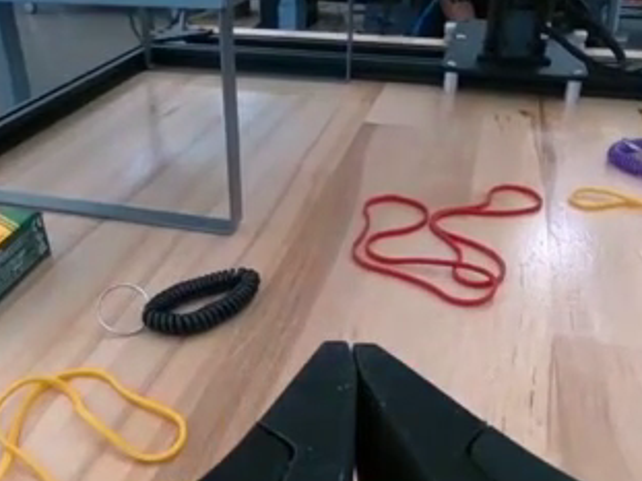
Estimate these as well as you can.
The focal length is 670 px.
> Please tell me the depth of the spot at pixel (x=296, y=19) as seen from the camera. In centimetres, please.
~220.7 cm
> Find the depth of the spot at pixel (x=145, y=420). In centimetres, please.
~25.5 cm
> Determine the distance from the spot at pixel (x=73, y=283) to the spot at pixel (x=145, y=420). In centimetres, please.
~11.4 cm
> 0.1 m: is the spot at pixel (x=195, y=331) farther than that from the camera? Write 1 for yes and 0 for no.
1
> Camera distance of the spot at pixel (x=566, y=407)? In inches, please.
~10.5 in
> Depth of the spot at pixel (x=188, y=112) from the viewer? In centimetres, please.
~57.1 cm
